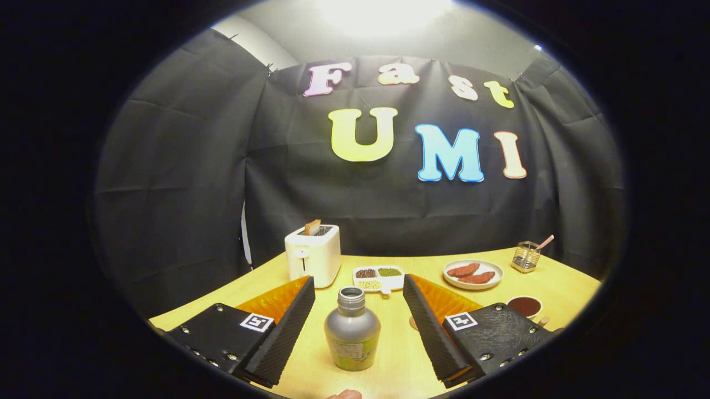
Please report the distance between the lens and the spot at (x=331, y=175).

about 75.5 centimeters

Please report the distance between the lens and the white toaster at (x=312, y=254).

about 40.4 centimeters

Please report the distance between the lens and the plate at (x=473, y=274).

about 43.7 centimeters

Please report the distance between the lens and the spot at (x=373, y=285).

about 42.7 centimeters

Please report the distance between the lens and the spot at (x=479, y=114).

about 69.1 centimeters

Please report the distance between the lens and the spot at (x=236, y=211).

about 74.0 centimeters

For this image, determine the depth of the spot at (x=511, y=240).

about 68.5 centimeters

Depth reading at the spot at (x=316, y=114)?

about 75.8 centimeters

